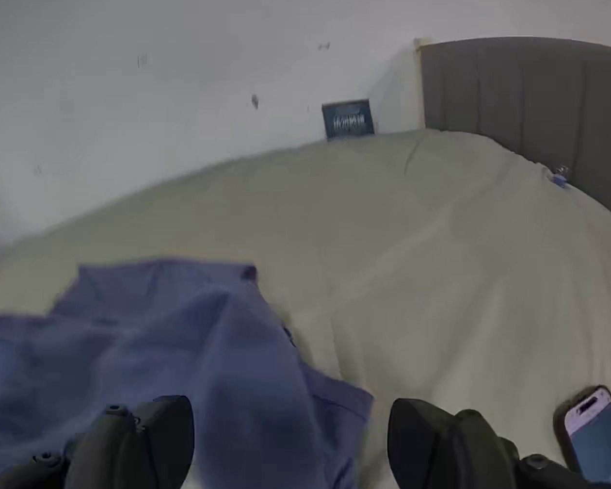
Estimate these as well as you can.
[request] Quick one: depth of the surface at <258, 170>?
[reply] About 718 millimeters.
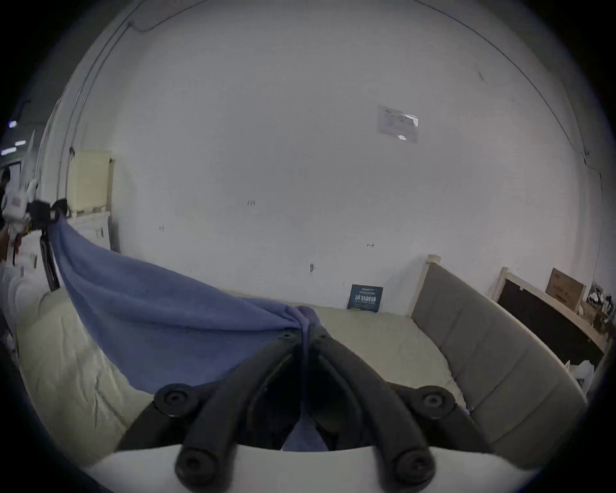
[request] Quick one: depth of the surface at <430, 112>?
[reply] About 655 millimeters.
